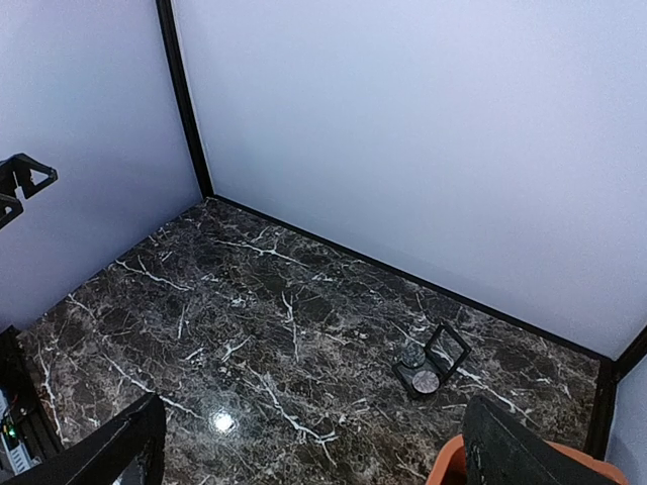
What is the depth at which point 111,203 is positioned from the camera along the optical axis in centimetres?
82.0

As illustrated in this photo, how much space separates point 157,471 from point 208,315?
0.610m

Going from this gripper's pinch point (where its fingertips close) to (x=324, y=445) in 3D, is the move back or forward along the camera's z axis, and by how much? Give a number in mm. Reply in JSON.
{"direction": "forward", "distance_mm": 359}

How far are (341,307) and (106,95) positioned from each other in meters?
0.753

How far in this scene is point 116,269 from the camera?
796 mm

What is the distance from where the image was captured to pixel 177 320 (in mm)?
657

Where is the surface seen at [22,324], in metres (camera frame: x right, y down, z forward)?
(-0.768, 0.215, 0.671)

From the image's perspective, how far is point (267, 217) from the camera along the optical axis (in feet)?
3.100

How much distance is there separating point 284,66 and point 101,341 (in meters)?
0.686

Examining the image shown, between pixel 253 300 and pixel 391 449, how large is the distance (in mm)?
392

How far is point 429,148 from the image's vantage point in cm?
55.2

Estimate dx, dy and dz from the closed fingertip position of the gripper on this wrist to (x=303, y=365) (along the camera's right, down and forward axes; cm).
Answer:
(-1.8, 15.6, 47.2)

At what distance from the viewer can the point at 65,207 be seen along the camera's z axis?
709mm

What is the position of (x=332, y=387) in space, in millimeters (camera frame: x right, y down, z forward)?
(29, 234, 530)

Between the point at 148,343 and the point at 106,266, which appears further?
the point at 106,266

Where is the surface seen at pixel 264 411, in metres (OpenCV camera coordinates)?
(-0.079, 0.266, 0.501)

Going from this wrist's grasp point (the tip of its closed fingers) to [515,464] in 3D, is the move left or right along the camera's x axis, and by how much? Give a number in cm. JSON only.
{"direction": "right", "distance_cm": 4.8}

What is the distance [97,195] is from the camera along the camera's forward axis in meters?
0.779

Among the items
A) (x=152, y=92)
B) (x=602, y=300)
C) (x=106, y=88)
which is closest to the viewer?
(x=602, y=300)

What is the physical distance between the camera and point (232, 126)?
0.844 meters

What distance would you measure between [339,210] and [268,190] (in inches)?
8.77

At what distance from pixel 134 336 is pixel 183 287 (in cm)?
15.9

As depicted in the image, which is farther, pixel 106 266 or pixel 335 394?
pixel 106 266

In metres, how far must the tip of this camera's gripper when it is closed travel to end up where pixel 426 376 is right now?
0.484

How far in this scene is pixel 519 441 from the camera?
0.063 metres

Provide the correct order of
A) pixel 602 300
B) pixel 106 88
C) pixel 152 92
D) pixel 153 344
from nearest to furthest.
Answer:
pixel 602 300, pixel 153 344, pixel 106 88, pixel 152 92

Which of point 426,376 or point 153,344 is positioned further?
point 153,344
